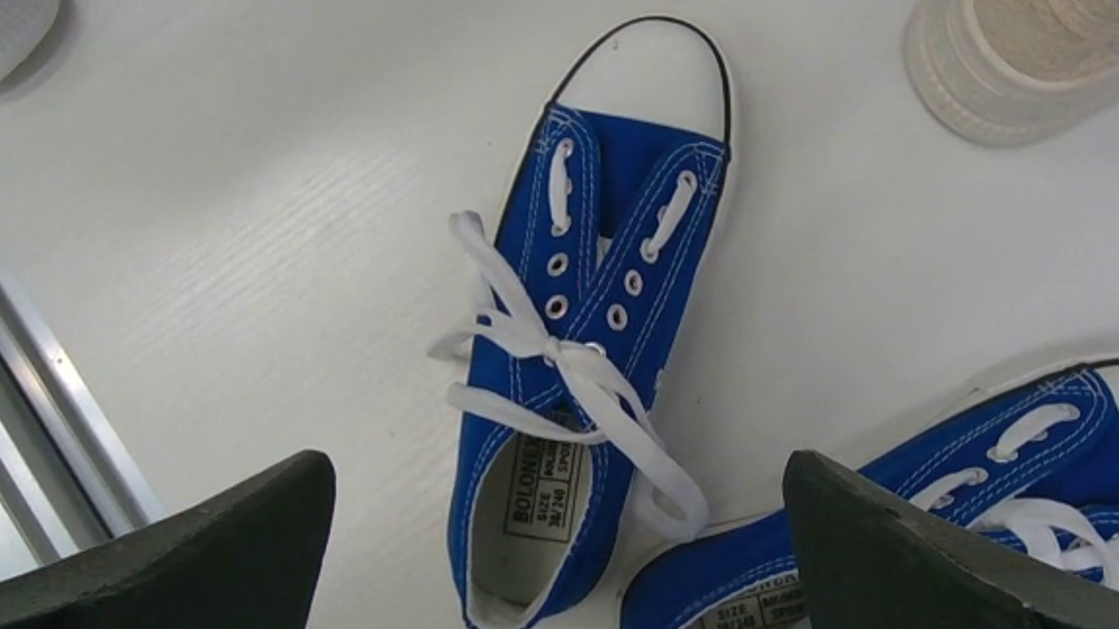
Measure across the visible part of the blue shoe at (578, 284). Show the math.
Physical size ≈ 22.2 cm
Opposite edges: (559, 610), (593, 45)
Size in pixels = sqrt((593 - 559)^2 + (610 - 45)^2) = 566 px
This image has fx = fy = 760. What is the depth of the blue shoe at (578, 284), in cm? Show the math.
Distance from the camera = focal length * physical size / size in pixels = 760 * 22.2 / 566 = 29.8 cm
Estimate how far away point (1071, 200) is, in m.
0.323
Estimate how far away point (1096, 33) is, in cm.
26.2
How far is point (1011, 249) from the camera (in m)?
0.322
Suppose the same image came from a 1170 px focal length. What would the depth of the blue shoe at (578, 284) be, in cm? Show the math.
Distance from the camera = focal length * physical size / size in pixels = 1170 * 22.2 / 566 = 45.9 cm
